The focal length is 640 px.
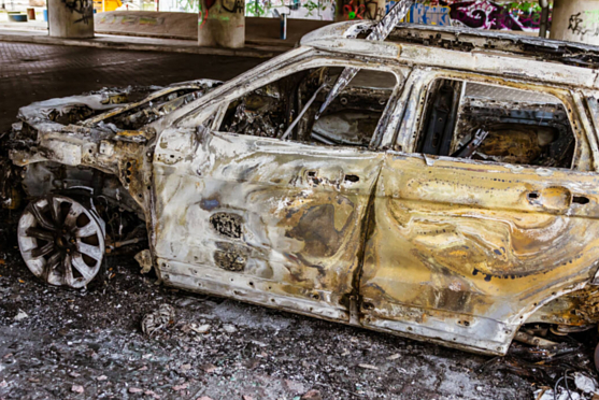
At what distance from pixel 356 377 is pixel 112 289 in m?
2.03

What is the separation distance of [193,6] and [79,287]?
127 ft

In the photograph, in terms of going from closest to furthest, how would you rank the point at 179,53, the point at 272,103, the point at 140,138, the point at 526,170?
the point at 526,170, the point at 140,138, the point at 272,103, the point at 179,53

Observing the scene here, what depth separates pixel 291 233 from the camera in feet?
13.1

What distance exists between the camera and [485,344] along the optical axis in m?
3.80

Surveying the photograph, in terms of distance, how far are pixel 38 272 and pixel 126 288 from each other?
667mm

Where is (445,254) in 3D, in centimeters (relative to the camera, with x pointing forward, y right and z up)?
(370, 85, -32)

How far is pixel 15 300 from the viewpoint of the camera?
4.66m

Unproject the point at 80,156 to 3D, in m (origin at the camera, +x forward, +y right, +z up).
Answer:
(4.49, -1.52, 0.30)

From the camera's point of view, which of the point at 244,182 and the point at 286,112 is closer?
the point at 244,182

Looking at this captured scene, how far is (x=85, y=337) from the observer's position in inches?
166

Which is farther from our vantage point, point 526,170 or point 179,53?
point 179,53

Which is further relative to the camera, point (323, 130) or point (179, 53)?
point (179, 53)

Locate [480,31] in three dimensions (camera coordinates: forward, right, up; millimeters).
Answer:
(5254, 1500, 1397)

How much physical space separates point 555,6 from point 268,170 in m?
16.1

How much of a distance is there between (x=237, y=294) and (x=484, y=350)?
1612 millimetres

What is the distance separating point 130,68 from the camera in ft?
56.2

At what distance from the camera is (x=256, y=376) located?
12.6 feet

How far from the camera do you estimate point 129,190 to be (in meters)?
4.40

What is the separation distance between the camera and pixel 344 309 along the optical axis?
4021 mm

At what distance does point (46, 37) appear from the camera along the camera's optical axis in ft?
79.1

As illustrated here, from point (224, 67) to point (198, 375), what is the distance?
1563cm

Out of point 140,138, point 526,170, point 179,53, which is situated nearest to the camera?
point 526,170
